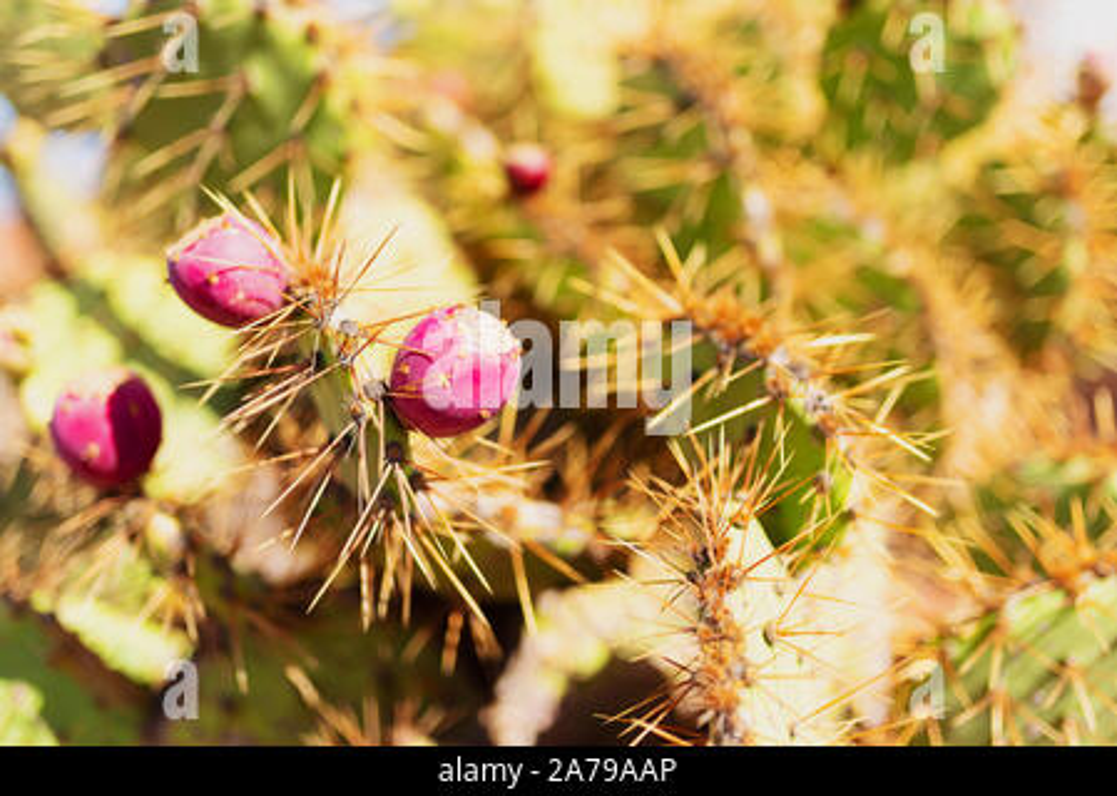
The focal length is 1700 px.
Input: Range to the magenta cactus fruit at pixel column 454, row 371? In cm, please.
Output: 52.2
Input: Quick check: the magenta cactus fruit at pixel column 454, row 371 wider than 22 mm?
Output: yes
